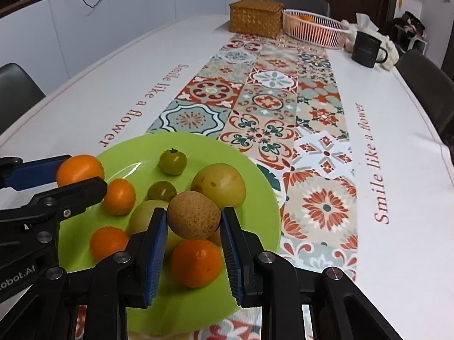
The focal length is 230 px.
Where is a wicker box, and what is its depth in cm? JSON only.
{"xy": [253, 17], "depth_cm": 60.4}
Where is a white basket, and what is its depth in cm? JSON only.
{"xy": [328, 34], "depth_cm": 55.8}
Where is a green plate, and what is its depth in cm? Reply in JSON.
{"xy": [178, 308], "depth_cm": 14.6}
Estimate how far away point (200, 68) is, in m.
0.459
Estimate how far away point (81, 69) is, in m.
1.023
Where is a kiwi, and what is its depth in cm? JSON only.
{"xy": [193, 217], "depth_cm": 11.1}
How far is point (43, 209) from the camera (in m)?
0.094
